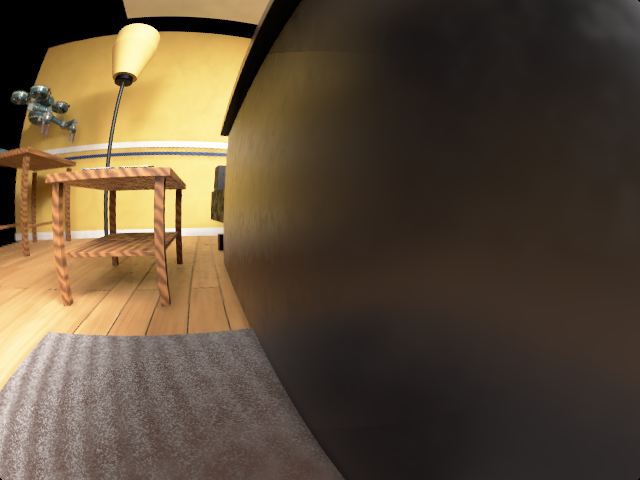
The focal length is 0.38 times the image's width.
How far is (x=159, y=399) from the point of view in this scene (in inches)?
11.72

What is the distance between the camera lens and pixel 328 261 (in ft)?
0.779

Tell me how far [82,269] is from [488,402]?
1.687 m

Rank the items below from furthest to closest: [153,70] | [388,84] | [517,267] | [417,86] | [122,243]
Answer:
[153,70] > [122,243] > [388,84] > [417,86] > [517,267]

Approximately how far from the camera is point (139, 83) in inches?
73.05

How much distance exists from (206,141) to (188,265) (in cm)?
180.7

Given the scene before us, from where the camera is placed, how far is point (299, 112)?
0.981 ft

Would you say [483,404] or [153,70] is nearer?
[483,404]

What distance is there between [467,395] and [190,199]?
2866mm

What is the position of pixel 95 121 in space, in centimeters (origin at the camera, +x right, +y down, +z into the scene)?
(-263.4, -139.0, 168.2)

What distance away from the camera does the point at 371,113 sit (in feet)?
0.557

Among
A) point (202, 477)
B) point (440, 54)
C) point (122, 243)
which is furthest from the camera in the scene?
point (122, 243)

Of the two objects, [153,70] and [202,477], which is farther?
[153,70]

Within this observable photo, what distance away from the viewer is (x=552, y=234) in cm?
6.7

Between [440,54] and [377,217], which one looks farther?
[377,217]

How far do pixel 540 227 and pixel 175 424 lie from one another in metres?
0.482

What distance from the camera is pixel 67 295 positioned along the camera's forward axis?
0.510m

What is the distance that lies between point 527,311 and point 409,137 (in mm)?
122

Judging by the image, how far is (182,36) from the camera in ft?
6.351

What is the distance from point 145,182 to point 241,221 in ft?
1.647

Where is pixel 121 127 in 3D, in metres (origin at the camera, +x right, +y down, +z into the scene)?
(-2.286, -1.295, 1.880)

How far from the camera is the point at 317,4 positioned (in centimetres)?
24.4

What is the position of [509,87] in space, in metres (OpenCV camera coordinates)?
(0.092, -0.074, 0.073)
